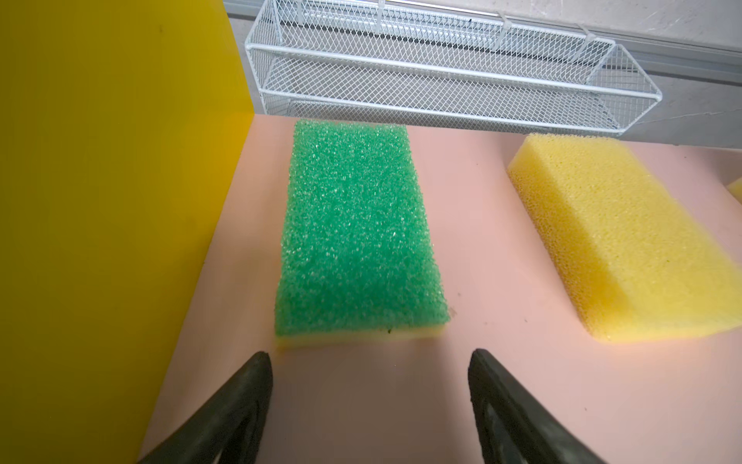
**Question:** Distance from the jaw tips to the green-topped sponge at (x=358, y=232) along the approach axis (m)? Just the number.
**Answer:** 0.038

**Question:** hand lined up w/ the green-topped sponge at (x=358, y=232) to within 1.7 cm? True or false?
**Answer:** False.

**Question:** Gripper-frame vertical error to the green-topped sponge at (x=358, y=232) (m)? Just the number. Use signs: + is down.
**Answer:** -0.033

